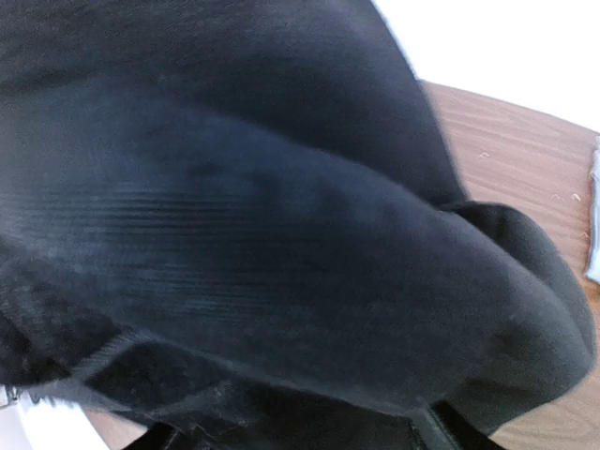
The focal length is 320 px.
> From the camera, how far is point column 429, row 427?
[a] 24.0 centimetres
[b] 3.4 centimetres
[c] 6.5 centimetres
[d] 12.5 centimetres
[c] 6.5 centimetres
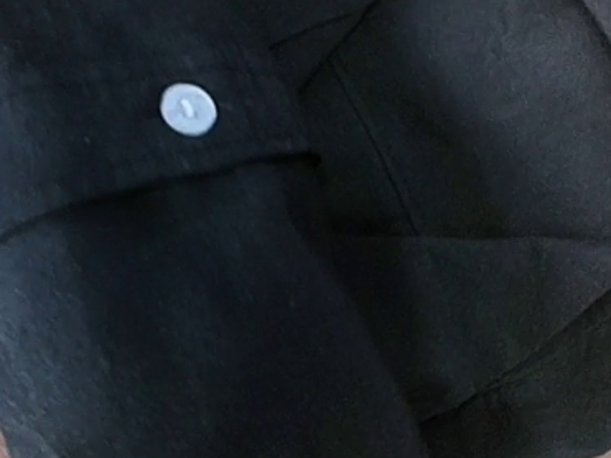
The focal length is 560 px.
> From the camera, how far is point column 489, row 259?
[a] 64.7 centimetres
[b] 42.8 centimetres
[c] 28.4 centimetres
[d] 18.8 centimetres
[d] 18.8 centimetres
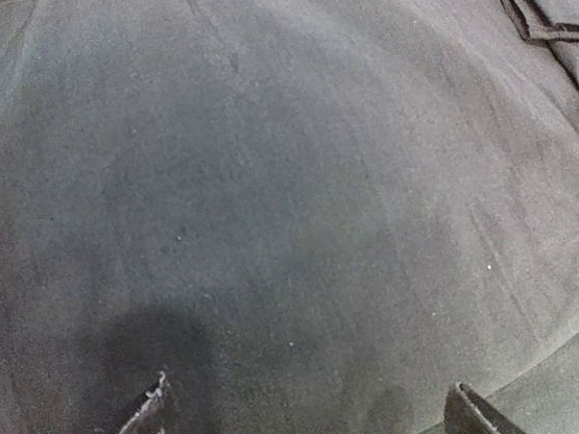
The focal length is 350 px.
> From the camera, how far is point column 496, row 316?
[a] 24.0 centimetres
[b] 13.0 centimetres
[b] 13.0 centimetres
